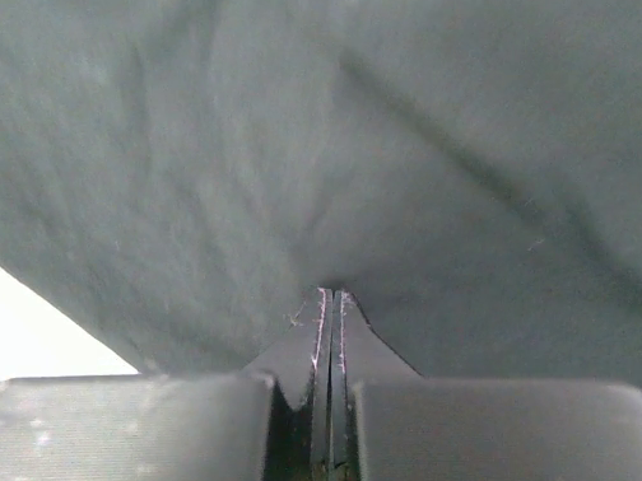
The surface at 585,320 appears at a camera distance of 143 mm.
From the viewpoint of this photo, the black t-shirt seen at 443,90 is 137 mm away.
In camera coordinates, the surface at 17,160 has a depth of 158 mm.
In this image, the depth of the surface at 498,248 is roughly 142 mm.
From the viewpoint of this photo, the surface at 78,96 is 151 mm away.
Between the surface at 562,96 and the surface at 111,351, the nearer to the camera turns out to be the surface at 562,96.
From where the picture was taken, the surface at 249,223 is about 151 mm away.
